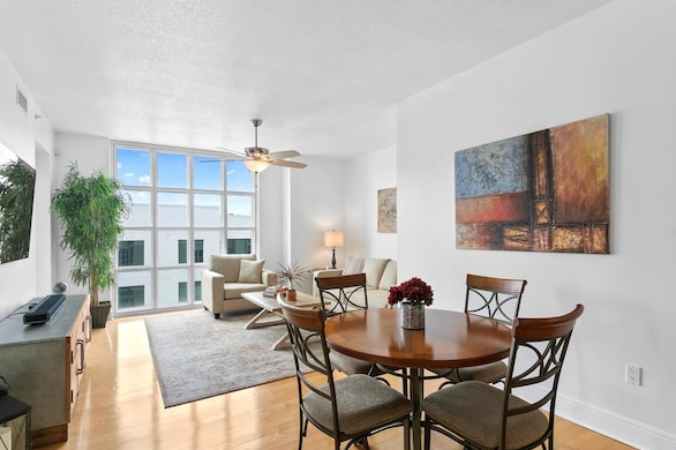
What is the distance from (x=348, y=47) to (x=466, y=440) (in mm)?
2665

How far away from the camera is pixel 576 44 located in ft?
8.03

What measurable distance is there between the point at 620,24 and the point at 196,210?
596 cm

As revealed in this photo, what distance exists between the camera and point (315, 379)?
125 inches

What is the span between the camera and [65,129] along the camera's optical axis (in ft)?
16.4

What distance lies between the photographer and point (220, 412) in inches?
102

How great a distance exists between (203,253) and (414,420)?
5.36 metres

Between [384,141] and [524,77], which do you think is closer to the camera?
[524,77]

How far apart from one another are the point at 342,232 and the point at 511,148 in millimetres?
4542

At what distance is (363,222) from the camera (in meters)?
6.70

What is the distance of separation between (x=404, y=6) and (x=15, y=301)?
374 centimetres

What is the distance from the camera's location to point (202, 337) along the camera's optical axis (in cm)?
437

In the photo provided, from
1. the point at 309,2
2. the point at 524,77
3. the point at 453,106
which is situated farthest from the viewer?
the point at 453,106

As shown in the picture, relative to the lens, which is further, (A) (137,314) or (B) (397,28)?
(A) (137,314)

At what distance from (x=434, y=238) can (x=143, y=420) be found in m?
2.80

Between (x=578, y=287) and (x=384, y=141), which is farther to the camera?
(x=384, y=141)

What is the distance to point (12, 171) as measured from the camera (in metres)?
2.64

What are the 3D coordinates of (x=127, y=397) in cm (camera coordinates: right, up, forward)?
(-166, -137, 287)

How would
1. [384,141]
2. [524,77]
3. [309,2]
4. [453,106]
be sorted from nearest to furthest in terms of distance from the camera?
[309,2] < [524,77] < [453,106] < [384,141]

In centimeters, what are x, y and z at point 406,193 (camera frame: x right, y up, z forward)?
(75, 34, 391)

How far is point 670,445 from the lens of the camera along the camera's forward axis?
6.45 feet

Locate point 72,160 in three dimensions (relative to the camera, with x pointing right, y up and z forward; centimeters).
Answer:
(-376, 90, 521)

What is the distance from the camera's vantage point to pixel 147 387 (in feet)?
10.0
